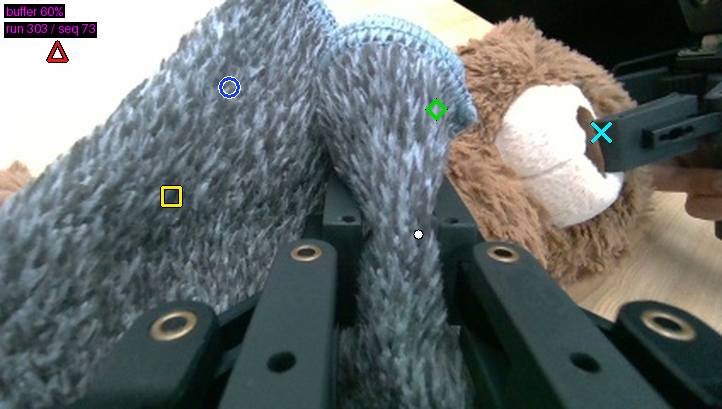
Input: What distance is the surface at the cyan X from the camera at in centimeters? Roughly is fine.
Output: About 18 cm
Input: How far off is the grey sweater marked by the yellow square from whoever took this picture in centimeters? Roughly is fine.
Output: About 10 cm
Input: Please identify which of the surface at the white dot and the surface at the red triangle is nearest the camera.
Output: The surface at the white dot
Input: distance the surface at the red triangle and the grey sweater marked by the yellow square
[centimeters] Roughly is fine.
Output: About 26 cm
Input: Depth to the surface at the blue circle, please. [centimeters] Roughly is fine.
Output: About 11 cm
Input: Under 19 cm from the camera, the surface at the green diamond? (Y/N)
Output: Y
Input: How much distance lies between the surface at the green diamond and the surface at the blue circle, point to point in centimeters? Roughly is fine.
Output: About 6 cm
